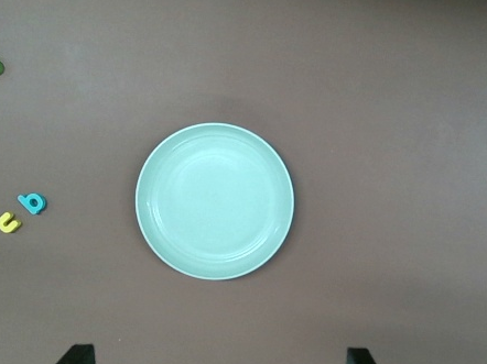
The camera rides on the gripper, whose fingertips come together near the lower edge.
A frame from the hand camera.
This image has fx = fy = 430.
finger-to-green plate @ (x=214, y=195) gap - 0.396 m
